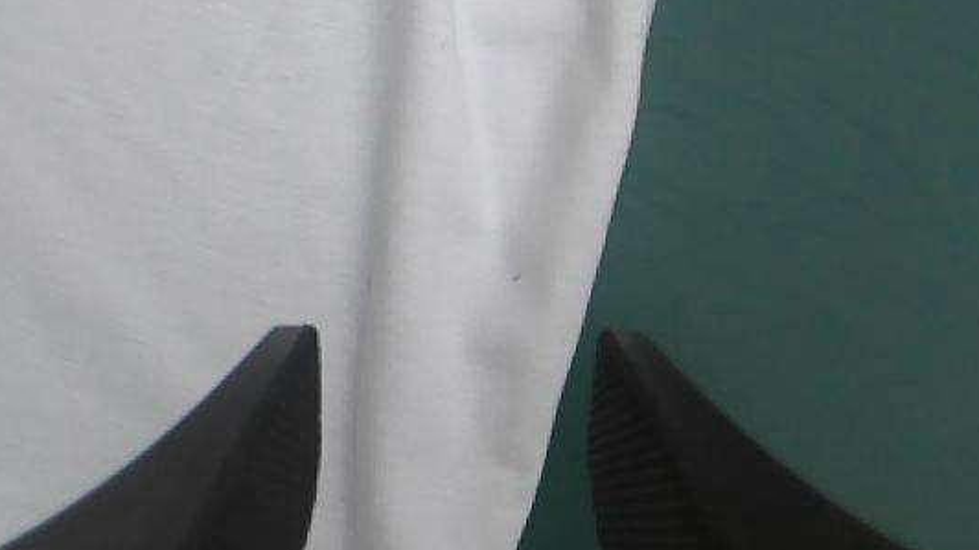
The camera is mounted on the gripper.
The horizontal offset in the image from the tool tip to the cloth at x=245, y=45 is 0.062 metres to the left.
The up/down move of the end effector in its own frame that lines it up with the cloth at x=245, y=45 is 0.007 metres up.
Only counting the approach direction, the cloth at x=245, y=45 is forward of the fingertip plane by 0.166 metres.
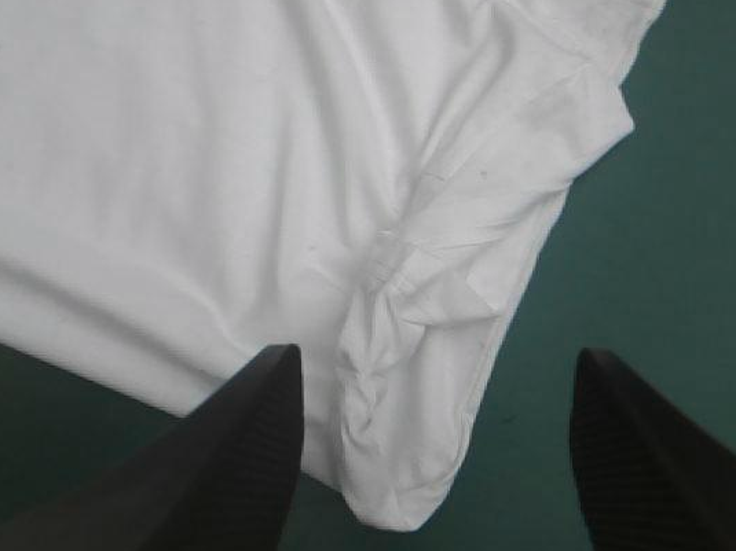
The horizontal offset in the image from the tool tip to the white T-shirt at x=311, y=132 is 0.063 metres to the left.
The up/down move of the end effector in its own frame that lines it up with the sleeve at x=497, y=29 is 0.038 metres up.
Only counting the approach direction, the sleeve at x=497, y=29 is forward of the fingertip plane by 0.276 metres.
